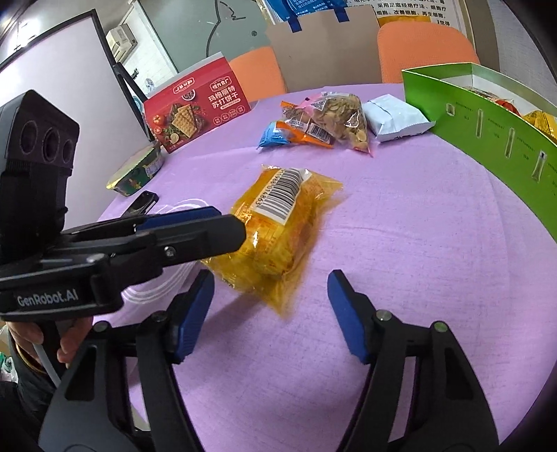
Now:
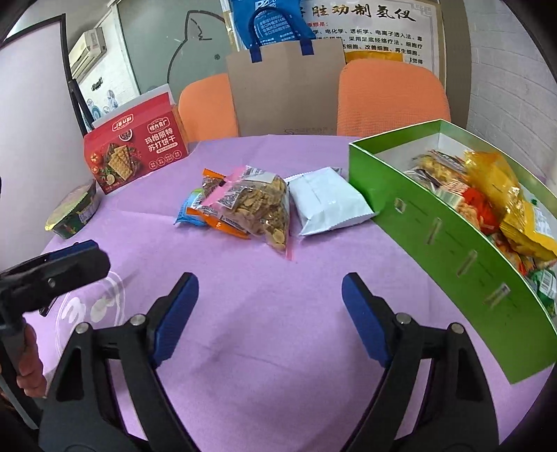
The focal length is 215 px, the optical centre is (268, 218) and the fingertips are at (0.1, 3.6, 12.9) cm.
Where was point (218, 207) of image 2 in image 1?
[310, 110]
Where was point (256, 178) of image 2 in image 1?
[334, 95]
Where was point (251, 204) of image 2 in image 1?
[336, 109]
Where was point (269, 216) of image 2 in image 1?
[352, 119]
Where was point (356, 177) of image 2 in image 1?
[412, 99]
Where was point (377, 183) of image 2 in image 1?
[429, 98]
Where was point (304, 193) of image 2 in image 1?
[373, 110]
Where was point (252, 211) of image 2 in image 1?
[338, 114]
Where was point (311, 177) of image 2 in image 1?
[376, 101]
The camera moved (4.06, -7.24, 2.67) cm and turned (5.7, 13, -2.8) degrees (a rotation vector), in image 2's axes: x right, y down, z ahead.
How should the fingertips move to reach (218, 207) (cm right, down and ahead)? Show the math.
Same point in image 1: (310, 110)
Lens distortion: too large to triangulate
Depth by eye ≈ 16.6 cm
Right of the camera = (x − centre x) × depth ÷ focal length = (218 − 268) × 16.6 ÷ 215 = -3.9 cm
Down from the camera = (y − centre y) × depth ÷ focal length = (207 − 218) × 16.6 ÷ 215 = -0.8 cm
Offset = (right, down, depth) − fingertips = (-3.9, -0.8, 16.6) − (0.1, 3.6, 12.9) = (-4.0, -4.4, 3.7) cm
Between the fingers? no
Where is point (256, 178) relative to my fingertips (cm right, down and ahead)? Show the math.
Same point in image 1: (334, 95)
Lens distortion: too large to triangulate
Depth by eye ≈ 18.9 cm
Right of the camera = (x − centre x) × depth ÷ focal length = (256 − 268) × 18.9 ÷ 215 = -1.1 cm
Down from the camera = (y − centre y) × depth ÷ focal length = (178 − 218) × 18.9 ÷ 215 = -3.5 cm
Offset = (right, down, depth) − fingertips = (-1.1, -3.5, 18.9) − (0.1, 3.6, 12.9) = (-1.2, -7.1, 6.0) cm
Between the fingers? no
